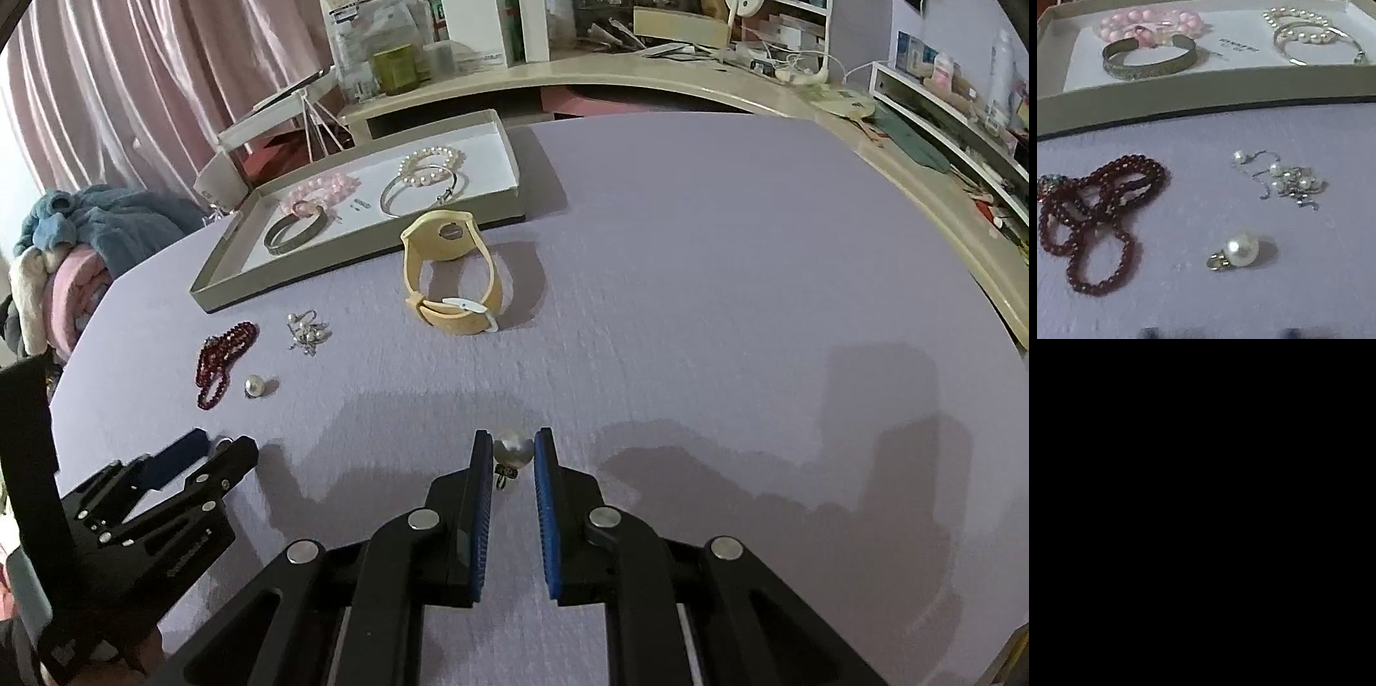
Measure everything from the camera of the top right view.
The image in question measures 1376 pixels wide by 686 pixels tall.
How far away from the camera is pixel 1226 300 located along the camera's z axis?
13.5 cm

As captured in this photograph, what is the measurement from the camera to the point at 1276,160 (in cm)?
19.4

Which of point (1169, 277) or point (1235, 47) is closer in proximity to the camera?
point (1169, 277)

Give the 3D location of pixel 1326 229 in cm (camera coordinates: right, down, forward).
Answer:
(5.0, 2.4, 15.9)

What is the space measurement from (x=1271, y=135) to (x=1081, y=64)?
6.32 inches

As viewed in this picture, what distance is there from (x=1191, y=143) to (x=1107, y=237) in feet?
0.229

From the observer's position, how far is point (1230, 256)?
0.468ft

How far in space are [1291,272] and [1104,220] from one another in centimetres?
8.0

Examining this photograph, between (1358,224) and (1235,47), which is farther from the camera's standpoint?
(1235,47)

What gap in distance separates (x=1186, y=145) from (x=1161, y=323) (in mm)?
99

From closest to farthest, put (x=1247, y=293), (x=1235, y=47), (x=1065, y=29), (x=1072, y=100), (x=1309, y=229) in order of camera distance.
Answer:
(x=1247, y=293)
(x=1309, y=229)
(x=1072, y=100)
(x=1235, y=47)
(x=1065, y=29)

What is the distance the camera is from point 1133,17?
0.344m

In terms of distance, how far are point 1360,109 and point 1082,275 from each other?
0.605 feet

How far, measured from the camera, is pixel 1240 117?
0.222 metres

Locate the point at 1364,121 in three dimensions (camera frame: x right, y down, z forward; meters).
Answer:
(0.092, -0.031, 0.222)

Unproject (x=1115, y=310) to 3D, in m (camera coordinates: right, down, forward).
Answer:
(-0.033, 0.049, 0.133)

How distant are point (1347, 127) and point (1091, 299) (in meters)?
0.163

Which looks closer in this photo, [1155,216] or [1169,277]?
[1169,277]

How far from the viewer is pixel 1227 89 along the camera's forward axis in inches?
8.50

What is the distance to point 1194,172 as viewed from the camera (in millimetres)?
187

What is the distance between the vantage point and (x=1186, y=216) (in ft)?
0.546

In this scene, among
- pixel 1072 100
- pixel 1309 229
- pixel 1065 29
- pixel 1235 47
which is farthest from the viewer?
pixel 1065 29

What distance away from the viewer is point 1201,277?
0.470 ft
